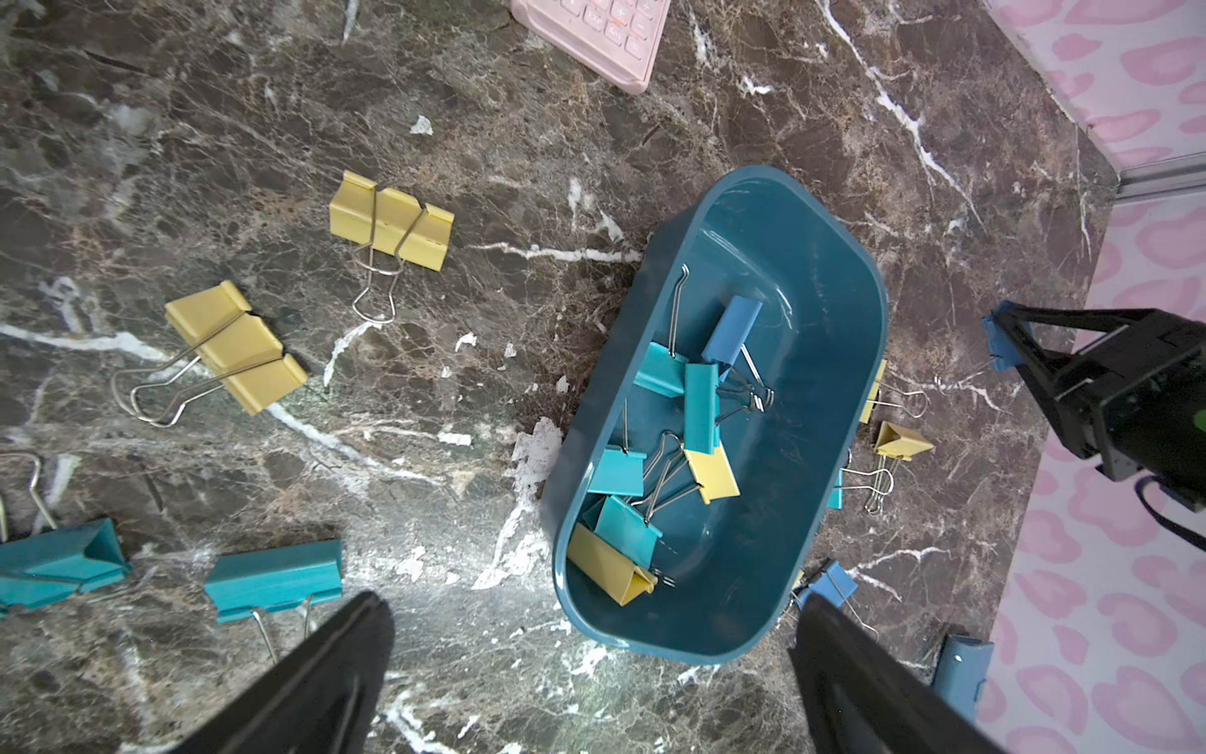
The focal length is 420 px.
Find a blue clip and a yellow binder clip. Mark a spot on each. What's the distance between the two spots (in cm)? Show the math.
Blue clip: pixel (270, 579), depth ≈ 19.3 cm
Yellow binder clip: pixel (228, 336), depth ≈ 17.8 cm
Gap in the image plane ≈ 10.3 cm
Depth gap = 19.3 - 17.8 = 1.5 cm
Distance = √(gap in the image plane² + depth gap²) = √(10.3² + 1.5²) = 10.4 cm
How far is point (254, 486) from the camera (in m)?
0.200
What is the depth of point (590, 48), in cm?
22.3
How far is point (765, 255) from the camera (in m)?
0.279
